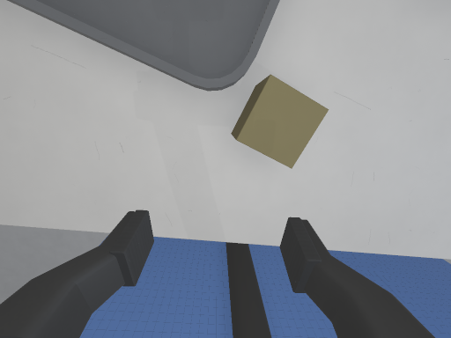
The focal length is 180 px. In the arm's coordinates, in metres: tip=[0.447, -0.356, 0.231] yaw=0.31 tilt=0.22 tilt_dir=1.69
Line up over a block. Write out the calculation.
Block: pixel (278, 121)
Going straight down, the gripper lands at: (217, 163)
Gap right in the picture ≈ 0.050 m
Gap up in the picture ≈ 0.054 m
Picture right, in the arm's axes = (cos(yaw), sin(yaw)) = (cos(0.31), sin(0.31)) = (0.952, 0.305)
Picture up, in the arm's axes = (-sin(yaw), cos(yaw)) = (-0.305, 0.952)
Move = gap right × picture right + gap up × picture up = 0.050 × (0.952, 0.305) + 0.054 × (-0.305, 0.952) = (0.031, 0.067) m
New position = tip + move = (0.447, -0.356) + (0.031, 0.067) = (0.478, -0.289) m
Distance to move = √(0.031² + 0.067²) = 0.074 m
Already lined up (within 0.02 m)? 0.074 ≥ 0.02, so no
